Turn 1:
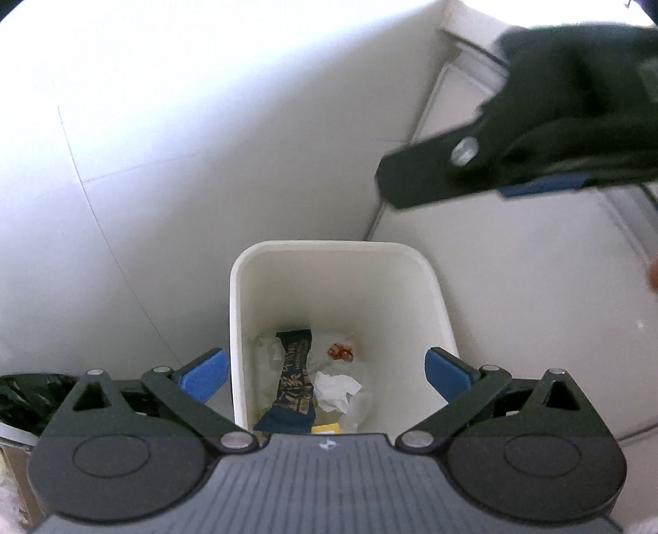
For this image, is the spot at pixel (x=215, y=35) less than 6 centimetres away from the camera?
no

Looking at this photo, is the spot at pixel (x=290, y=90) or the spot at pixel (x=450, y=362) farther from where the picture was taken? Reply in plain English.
The spot at pixel (x=290, y=90) is further away.

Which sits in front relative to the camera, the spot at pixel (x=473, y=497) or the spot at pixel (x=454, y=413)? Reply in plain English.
That would be the spot at pixel (x=473, y=497).

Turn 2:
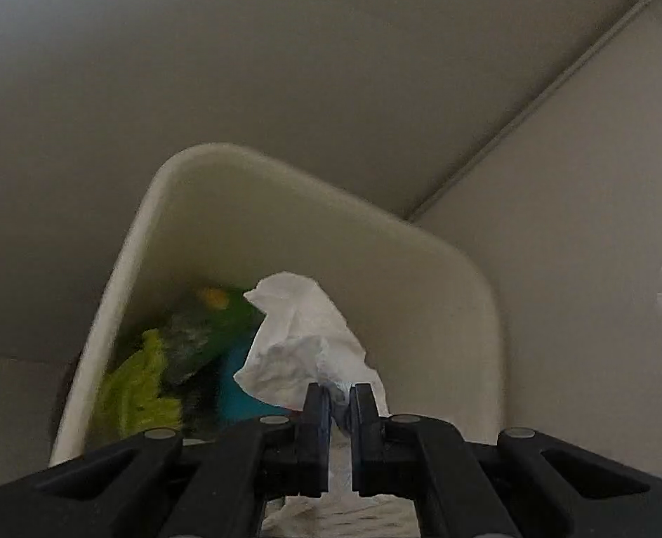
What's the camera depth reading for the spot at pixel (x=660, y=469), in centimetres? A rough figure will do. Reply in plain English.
It's 20 centimetres away.

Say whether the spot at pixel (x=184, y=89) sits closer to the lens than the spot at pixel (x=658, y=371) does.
no

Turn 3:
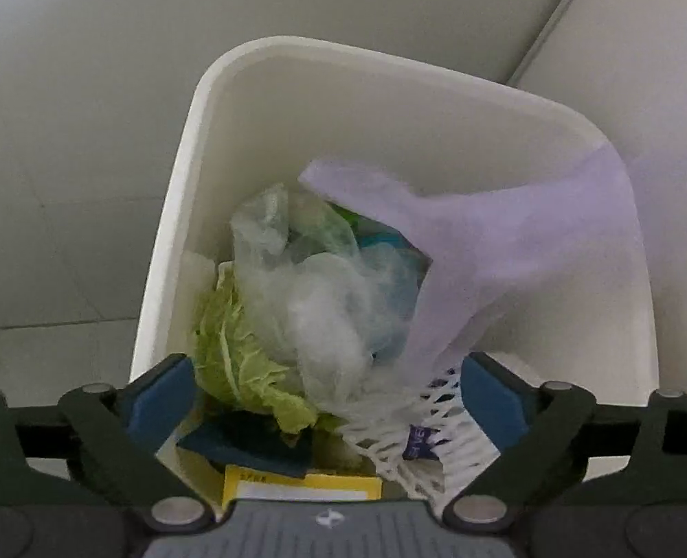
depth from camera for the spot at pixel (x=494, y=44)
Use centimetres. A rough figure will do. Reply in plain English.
Roughly 27 centimetres from the viewpoint.

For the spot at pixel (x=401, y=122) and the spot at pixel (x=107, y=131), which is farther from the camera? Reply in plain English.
The spot at pixel (x=107, y=131) is further away.

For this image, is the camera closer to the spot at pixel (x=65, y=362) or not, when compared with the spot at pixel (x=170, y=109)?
no

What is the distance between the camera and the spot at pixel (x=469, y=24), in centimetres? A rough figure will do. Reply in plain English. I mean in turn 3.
Estimated at 26 centimetres.

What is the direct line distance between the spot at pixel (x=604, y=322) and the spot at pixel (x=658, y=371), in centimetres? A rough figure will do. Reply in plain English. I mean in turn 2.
roughly 4 centimetres

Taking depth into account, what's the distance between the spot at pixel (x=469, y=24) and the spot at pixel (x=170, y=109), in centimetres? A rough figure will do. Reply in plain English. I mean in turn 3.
I'd say 18 centimetres.

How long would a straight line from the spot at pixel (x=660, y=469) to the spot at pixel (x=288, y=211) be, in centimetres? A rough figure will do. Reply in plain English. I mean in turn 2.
About 23 centimetres.

